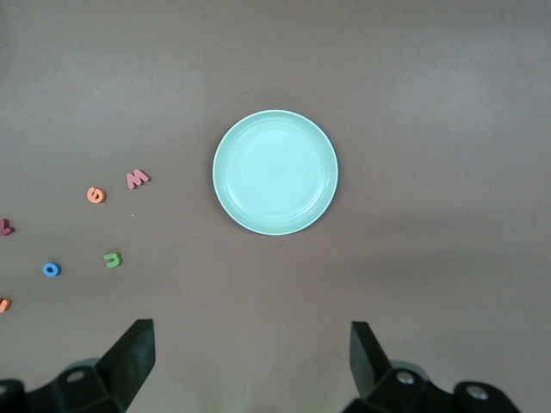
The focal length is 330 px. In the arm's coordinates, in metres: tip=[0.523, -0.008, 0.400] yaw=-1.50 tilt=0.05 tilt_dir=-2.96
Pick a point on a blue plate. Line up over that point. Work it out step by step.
Blue plate: pixel (274, 168)
Going straight down, the gripper lands at: (267, 204)
Offset right in the picture ≈ 0.012 m
Offset up in the picture ≈ 0.061 m
Picture right, in the arm's axes = (cos(yaw), sin(yaw)) = (cos(-1.50), sin(-1.50)) = (0.071, -0.997)
Picture up, in the arm's axes = (-sin(yaw), cos(yaw)) = (0.997, 0.071)
Move = offset right * picture right + offset up * picture up = 0.012 * (0.071, -0.997) + 0.061 * (0.997, 0.071) = (0.062, -0.008) m
Target = tip + move = (0.523, -0.008) + (0.062, -0.008) = (0.585, -0.016) m
Length of the move = sqrt(0.062^2 + (-0.008)^2) = 0.063 m
Lined up before the move (within 0.02 m)? 0.063 >= 0.02, so no
